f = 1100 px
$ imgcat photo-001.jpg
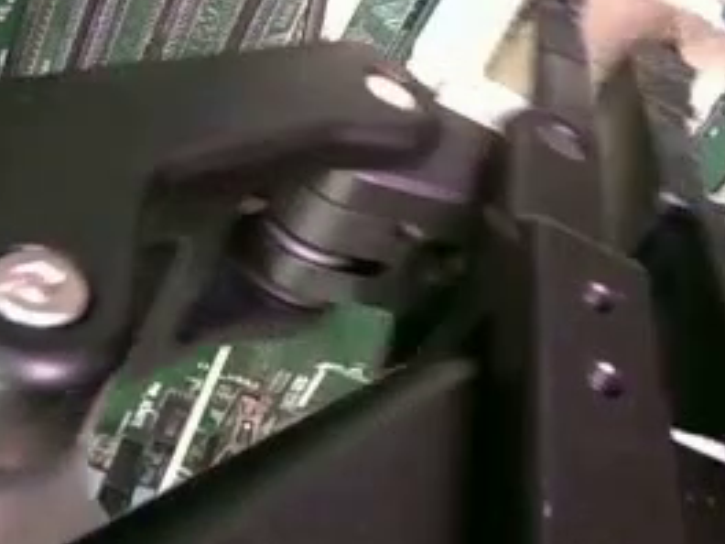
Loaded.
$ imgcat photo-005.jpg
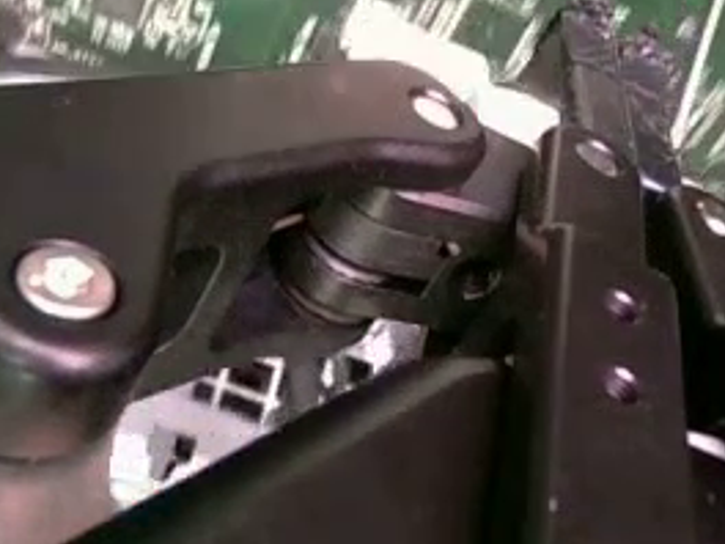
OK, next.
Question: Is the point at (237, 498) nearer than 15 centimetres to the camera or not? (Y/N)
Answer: Y

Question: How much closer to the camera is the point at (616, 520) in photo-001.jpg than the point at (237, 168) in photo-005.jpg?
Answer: 2.4 centimetres

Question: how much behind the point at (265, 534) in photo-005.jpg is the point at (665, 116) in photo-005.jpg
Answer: 7.4 centimetres

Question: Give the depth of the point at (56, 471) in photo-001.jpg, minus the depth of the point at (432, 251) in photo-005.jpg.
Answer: -3.9 centimetres

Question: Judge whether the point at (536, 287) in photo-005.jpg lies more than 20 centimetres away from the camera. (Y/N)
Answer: N

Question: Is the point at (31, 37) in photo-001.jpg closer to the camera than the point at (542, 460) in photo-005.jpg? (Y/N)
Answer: N

